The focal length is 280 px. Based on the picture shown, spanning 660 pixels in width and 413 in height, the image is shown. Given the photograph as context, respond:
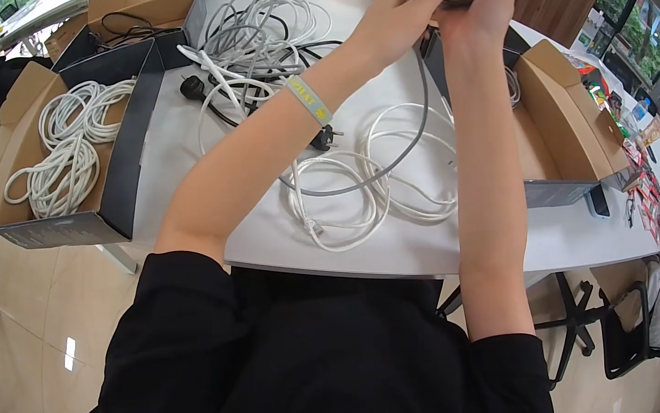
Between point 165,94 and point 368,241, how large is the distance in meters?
0.390

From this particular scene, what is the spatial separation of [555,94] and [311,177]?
20.41 inches

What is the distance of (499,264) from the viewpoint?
241 millimetres

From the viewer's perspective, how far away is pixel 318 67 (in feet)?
0.646

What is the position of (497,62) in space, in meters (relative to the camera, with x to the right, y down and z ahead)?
(0.140, -0.115, 0.181)

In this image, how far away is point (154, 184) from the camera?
308mm

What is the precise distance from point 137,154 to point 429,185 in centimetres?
39.7

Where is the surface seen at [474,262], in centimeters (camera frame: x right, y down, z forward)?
(15.0, 5.9, 26.3)

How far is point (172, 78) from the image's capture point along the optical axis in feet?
1.317

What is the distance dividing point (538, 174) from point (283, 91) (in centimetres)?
42.6

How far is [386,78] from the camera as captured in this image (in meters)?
0.428

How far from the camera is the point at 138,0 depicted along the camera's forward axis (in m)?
0.527

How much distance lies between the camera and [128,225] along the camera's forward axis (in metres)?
0.273

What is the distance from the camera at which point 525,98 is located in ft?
1.502

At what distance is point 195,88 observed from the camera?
370 mm

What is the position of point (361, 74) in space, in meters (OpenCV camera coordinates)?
(0.025, -0.100, 0.198)
